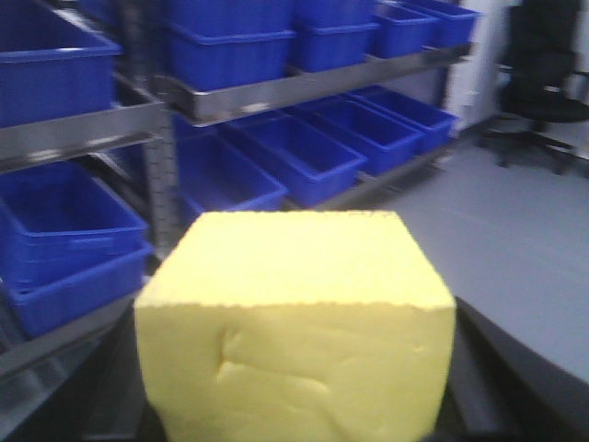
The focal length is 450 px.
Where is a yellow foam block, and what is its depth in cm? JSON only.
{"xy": [294, 323], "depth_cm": 8.0}
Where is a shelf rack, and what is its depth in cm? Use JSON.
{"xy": [230, 97], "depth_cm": 132.3}
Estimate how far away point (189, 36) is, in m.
1.19
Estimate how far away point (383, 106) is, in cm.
276.6
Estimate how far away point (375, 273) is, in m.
0.09
